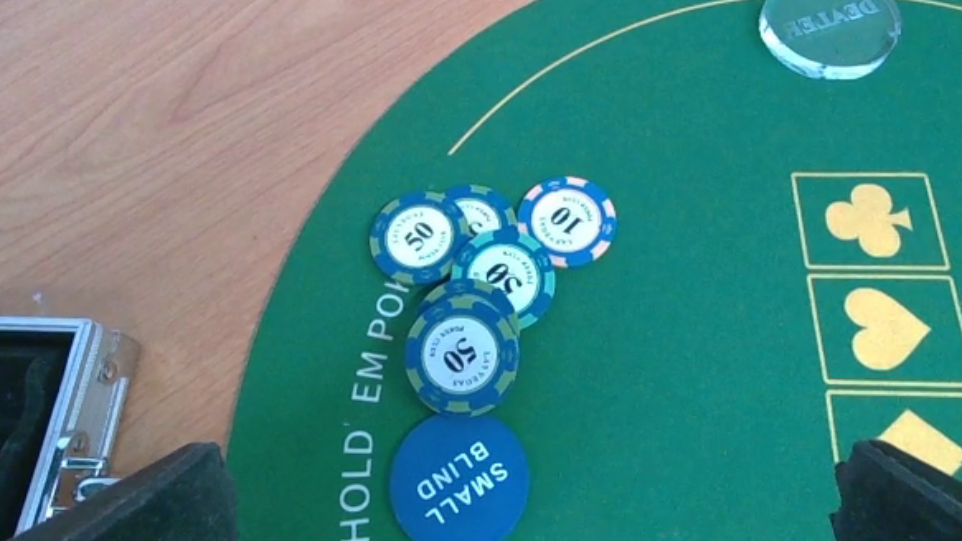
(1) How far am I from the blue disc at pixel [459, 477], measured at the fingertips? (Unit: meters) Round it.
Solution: 0.14
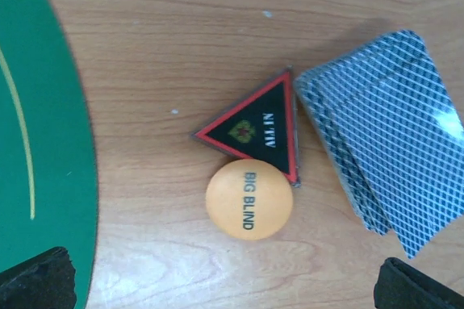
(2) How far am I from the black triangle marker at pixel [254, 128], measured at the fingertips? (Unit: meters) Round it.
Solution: 0.09
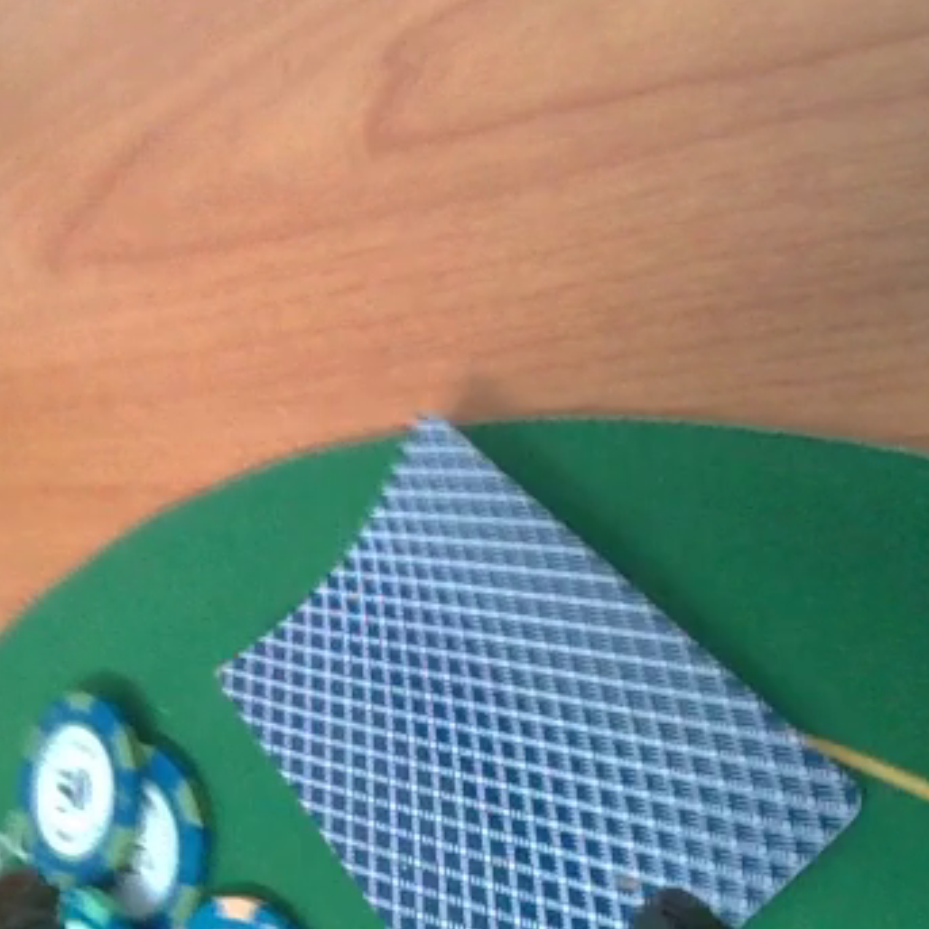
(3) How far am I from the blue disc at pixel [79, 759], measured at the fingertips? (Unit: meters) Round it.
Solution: 0.13
